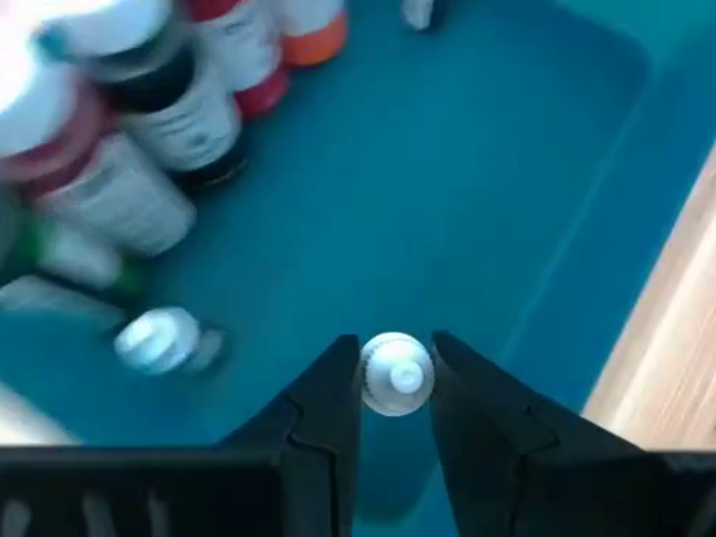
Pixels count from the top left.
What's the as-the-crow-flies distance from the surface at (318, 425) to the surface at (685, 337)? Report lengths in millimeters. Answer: 179 mm.
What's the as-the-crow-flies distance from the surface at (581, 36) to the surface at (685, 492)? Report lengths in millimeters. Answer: 233 mm.
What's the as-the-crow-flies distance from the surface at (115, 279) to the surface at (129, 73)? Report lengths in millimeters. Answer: 74 mm.
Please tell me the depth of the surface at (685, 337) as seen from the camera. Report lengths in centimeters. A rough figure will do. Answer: 19 cm.
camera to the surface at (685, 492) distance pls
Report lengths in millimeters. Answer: 34 mm.
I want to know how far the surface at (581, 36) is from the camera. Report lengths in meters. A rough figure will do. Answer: 0.22 m.
